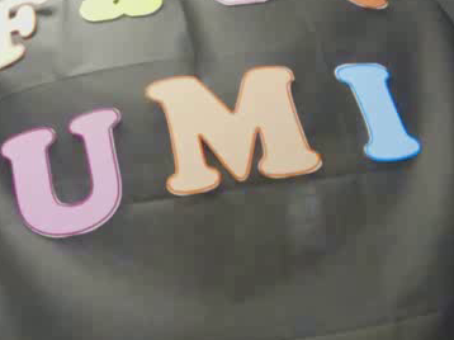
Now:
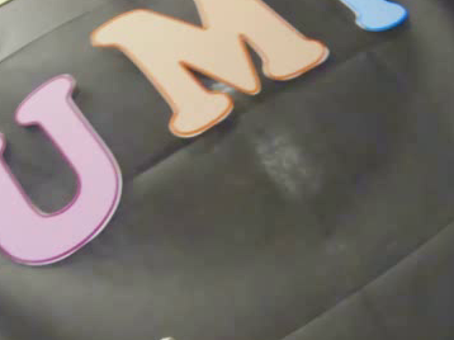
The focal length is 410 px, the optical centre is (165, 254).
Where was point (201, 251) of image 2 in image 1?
[144, 271]
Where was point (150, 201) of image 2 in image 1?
[133, 224]
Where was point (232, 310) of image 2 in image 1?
[145, 316]
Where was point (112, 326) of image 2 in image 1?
[68, 296]
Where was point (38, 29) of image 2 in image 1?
[116, 59]
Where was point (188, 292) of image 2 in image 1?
[123, 293]
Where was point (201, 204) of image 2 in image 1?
[161, 241]
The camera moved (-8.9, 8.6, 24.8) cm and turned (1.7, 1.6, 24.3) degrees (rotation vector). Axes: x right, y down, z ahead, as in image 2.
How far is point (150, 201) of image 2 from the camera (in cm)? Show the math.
In image 1: (133, 224)
Lens distortion: too large to triangulate
Depth by eye ≈ 59.2 cm
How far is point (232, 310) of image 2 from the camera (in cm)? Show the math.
In image 1: (145, 316)
Lens distortion: too large to triangulate
Depth by eye ≈ 56.1 cm
